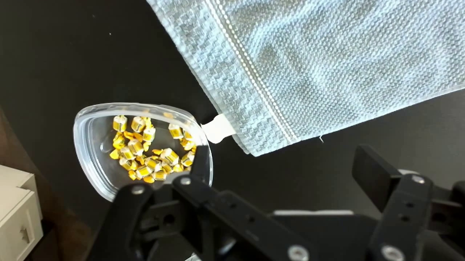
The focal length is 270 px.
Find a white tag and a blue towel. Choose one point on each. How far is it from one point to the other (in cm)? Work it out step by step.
White tag: pixel (218, 129), depth ≈ 36.1 cm
Blue towel: pixel (307, 66), depth ≈ 29.6 cm
Offset across the image ≈ 12.4 cm
Depth offset = 36.1 - 29.6 = 6.5 cm
Total distance = sqrt(offset across the image^2 + depth offset^2) = sqrt(12.4^2 + 6.5^2) = 14.0 cm
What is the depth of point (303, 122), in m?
0.340
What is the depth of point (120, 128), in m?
0.366
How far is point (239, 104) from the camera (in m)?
0.331
